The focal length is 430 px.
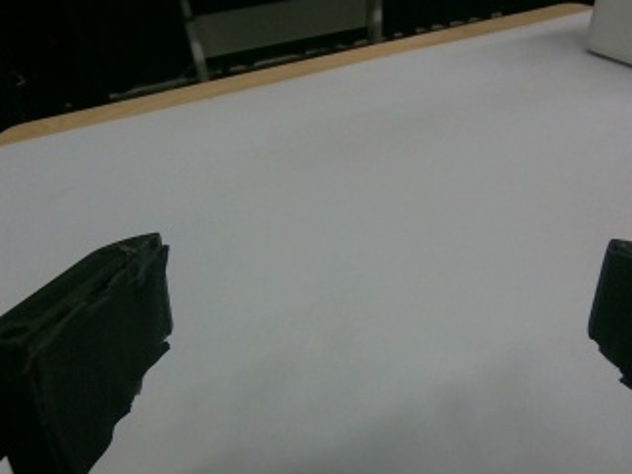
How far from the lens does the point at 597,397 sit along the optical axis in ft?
0.536

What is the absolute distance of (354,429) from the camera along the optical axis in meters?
0.165

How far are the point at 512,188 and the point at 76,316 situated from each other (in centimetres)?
26.4

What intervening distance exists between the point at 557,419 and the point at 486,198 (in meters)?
0.142

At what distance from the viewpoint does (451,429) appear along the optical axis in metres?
0.160

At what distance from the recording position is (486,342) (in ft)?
0.615

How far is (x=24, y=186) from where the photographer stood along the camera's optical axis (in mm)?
319

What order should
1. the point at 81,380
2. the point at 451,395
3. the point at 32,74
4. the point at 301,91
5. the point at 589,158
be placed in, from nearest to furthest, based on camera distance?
the point at 81,380, the point at 451,395, the point at 589,158, the point at 301,91, the point at 32,74

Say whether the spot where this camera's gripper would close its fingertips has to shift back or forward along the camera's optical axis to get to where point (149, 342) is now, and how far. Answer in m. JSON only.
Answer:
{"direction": "back", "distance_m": 0.029}

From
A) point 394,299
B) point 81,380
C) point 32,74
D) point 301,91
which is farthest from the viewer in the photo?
point 32,74

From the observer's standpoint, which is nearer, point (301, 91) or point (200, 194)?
point (200, 194)

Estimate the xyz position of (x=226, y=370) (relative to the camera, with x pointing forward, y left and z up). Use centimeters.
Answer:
(19.0, 3.9, -5.8)

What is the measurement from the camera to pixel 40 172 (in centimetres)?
33.2

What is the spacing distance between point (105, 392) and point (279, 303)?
145 mm

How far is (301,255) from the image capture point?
24.0cm

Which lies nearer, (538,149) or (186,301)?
(186,301)

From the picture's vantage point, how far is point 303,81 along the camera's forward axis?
0.429 meters

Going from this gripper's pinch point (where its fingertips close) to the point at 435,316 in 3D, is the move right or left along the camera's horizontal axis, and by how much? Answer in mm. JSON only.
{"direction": "right", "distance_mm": 41}

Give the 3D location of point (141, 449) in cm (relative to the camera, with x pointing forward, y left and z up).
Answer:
(16.7, 6.7, -8.1)

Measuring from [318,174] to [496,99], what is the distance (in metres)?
0.187

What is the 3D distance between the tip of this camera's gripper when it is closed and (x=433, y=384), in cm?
8.8

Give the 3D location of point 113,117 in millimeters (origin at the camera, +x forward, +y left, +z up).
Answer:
(440, 202, 120)

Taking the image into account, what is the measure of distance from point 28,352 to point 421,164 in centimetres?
27.3

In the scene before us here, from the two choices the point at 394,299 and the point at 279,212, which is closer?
the point at 394,299

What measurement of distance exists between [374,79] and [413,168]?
16.5cm

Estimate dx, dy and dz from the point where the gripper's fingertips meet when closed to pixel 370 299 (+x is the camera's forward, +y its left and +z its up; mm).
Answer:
(99, -11, -23)

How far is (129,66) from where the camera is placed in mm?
1938
